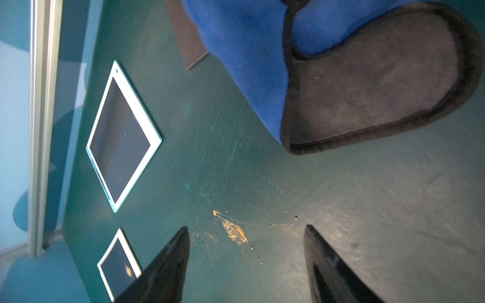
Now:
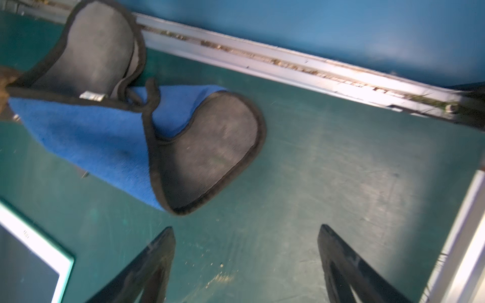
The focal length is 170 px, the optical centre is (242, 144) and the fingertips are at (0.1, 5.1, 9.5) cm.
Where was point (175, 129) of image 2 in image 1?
[315, 46]
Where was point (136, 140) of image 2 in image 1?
[272, 40]
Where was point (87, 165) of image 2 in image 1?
[223, 48]
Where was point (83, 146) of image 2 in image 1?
[225, 21]
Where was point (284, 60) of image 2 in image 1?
out of view
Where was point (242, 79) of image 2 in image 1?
out of view
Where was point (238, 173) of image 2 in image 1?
[375, 137]
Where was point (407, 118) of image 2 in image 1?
out of view
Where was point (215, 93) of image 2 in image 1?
[409, 5]
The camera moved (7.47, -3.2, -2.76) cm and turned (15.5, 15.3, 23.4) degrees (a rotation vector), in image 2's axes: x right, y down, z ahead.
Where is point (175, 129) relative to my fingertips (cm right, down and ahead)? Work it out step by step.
Same point in image 1: (315, 46)
Lens distortion: small
With the camera's turn undone = (315, 46) rotated by (-15.5, -15.3, -23.4) degrees = (233, 93)
Disparity in x = 233 - 175 = 58 px
Pixels from centre = 233 - 242 = -9 px
Depth = (focal length * move right - pixels from centre * move ahead) / disparity = (170 * 7.47 - (-9) * (-2.76)) / 58 = (1269.9 - 24.84) / 58 = 1245.06 / 58 = 21.5 cm
Right of the camera: about -8.5 cm
Down from the camera: about -1.7 cm
From the fingertips = (right, down, depth) - fingertips = (-8.5, -1.7, 21.5) - (0.1, 5.1, 9.5) = (-8.6, -6.8, 12.0) cm
Between the fingers? no
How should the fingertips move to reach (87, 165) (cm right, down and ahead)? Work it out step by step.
Same point in image 1: (223, 48)
Lens distortion: small
With the camera's turn undone = (223, 48) rotated by (-15.5, -15.3, -23.4) degrees = (152, 119)
Disparity in x = 152 - 87 = 65 px
Pixels from centre = 152 - 242 = -90 px
Depth = (focal length * move right - pixels from centre * move ahead) / disparity = (170 * 7.47 - (-90) * (-2.76)) / 65 = (1269.9 - 248.4) / 65 = 1021.5 / 65 = 15.7 cm
Right of the camera = (x - centre x) * depth / focal length = (87 - 242) * 15.7 / 170 = -14.3 cm
Down from the camera = (y - centre y) * depth / focal length = (165 - 144) * 15.7 / 170 = 1.9 cm
From the fingertips = (right, down, depth) - fingertips = (-14.3, 1.9, 15.7) - (0.1, 5.1, 9.5) = (-14.4, -3.2, 6.2) cm
Between the fingers? no
